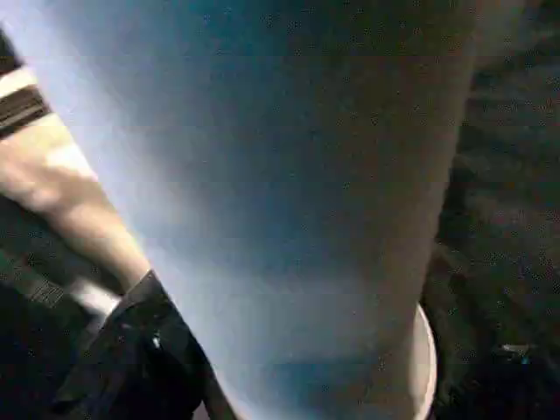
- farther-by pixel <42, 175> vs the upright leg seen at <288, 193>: 0.182 m
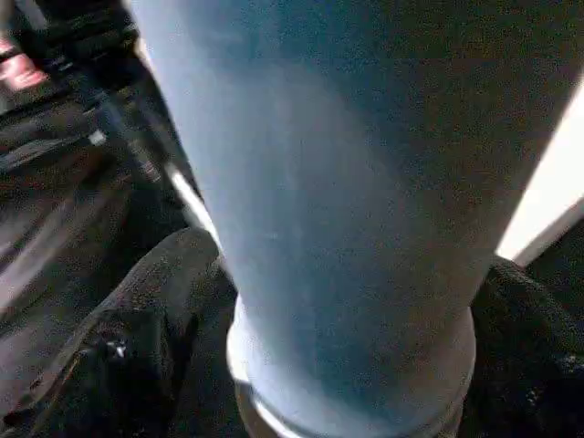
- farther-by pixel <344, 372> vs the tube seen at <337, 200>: 0.022 m
